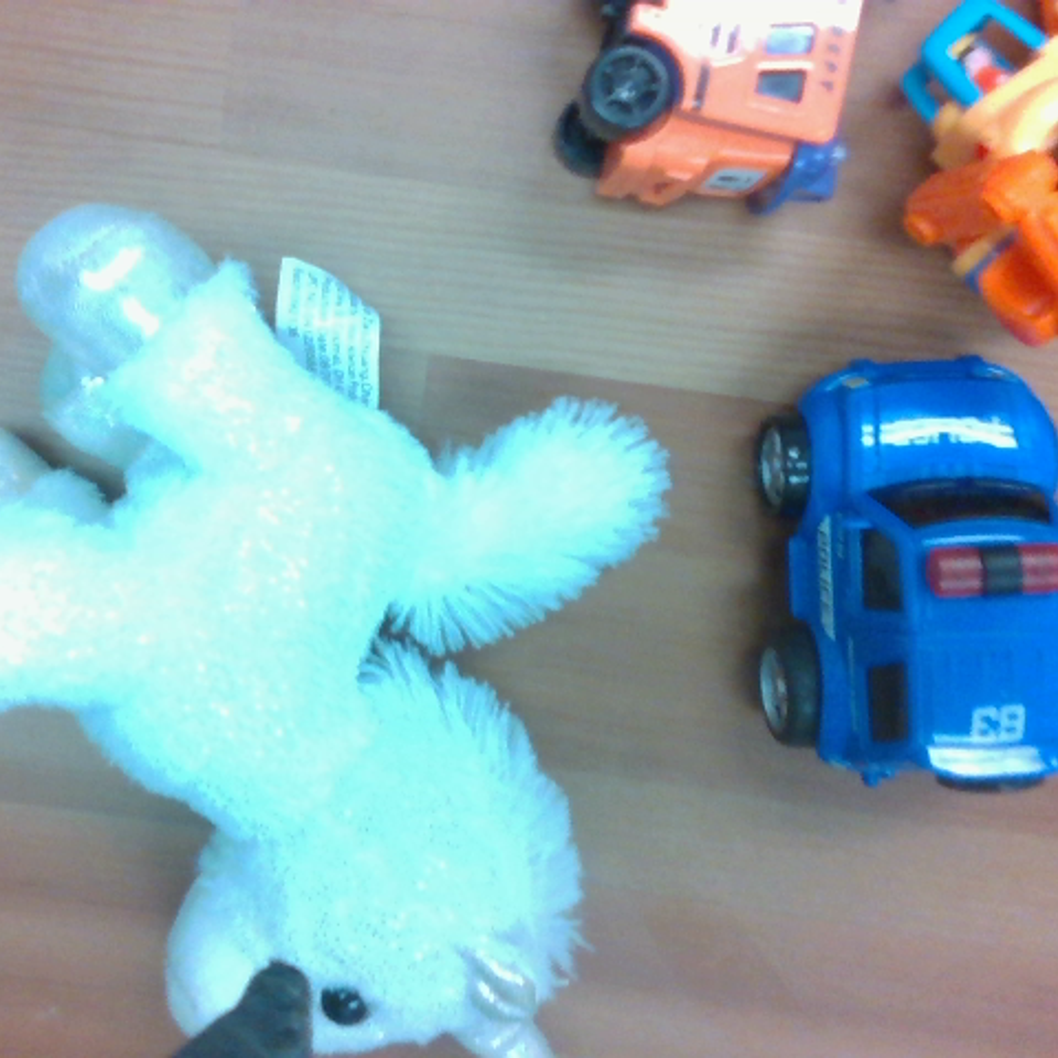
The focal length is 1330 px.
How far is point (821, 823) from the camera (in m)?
0.343
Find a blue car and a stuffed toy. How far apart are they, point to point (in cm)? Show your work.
Blue car: at (920, 574), depth ≈ 29.0 cm
Stuffed toy: at (252, 642), depth ≈ 27.2 cm
Offset in the image plane ≈ 14.3 cm
Depth offset = 29.0 − 27.2 = 1.8 cm
Distance = √(offset in the image plane² + depth offset²) = √(14.3² + 1.8²) = 14.4 cm
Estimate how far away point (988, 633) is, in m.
0.288
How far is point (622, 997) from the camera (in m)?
0.342
